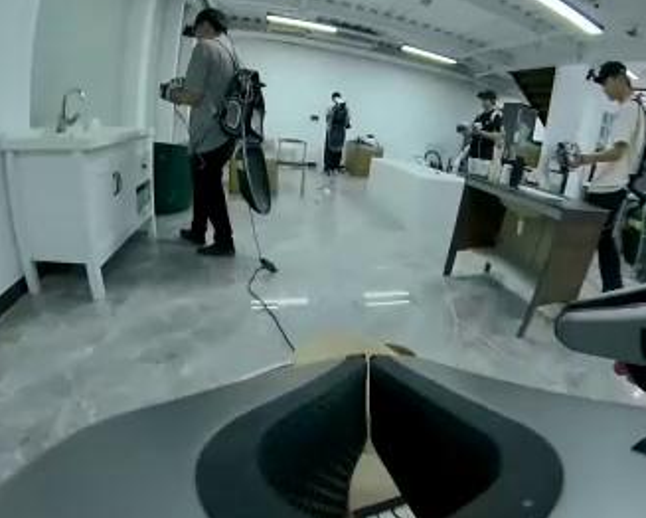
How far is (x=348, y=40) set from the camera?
4526 mm

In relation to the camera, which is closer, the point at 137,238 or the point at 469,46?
the point at 137,238

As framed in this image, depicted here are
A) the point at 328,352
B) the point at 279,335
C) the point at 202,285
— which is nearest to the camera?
the point at 328,352

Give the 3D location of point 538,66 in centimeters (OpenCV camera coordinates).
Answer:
(374.8, -332.9, 375.0)

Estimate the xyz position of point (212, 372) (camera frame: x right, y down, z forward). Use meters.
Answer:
(-0.441, 0.455, 1.163)

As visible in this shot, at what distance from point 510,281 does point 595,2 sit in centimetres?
344.9

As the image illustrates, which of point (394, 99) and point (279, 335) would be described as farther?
point (394, 99)

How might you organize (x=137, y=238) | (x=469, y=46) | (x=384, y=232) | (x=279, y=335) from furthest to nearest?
(x=469, y=46), (x=384, y=232), (x=137, y=238), (x=279, y=335)

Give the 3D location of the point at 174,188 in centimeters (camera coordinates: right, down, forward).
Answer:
(-137.5, -61.1, 260.4)

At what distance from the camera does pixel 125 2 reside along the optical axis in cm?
193.1

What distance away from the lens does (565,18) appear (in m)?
2.386

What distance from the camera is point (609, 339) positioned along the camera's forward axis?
0.438 feet

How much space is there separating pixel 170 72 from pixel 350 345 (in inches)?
167.02

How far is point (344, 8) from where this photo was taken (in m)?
3.778

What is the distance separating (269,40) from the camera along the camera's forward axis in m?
4.507

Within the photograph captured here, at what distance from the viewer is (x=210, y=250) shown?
2.062 meters

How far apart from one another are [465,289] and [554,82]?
4955 mm

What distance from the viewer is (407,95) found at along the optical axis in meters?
5.030

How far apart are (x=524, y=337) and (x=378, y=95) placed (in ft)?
16.319

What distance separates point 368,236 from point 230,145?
58.99 inches

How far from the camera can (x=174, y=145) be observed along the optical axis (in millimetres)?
2309

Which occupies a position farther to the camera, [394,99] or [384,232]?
[394,99]

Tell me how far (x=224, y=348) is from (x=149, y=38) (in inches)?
120.73
